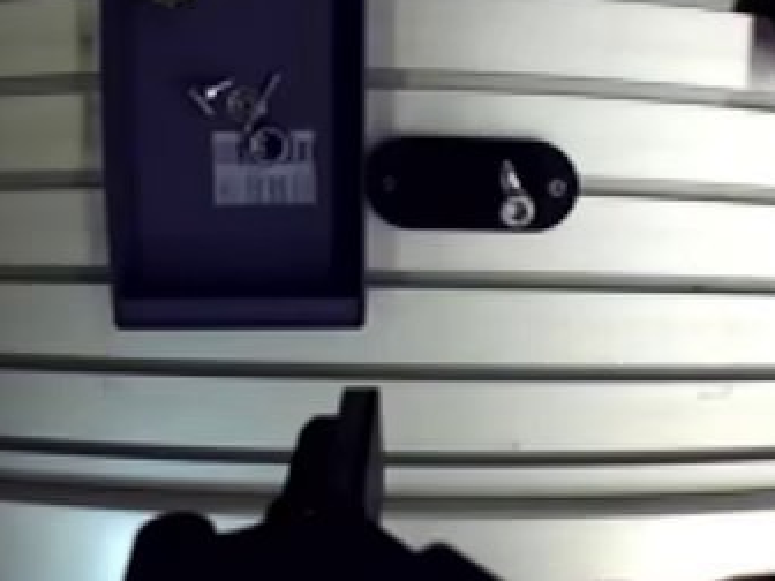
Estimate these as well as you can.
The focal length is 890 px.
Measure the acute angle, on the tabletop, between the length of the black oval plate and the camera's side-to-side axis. 0 degrees
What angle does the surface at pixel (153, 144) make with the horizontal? 3 degrees
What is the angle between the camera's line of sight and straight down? 14 degrees
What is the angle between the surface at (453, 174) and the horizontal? 17 degrees
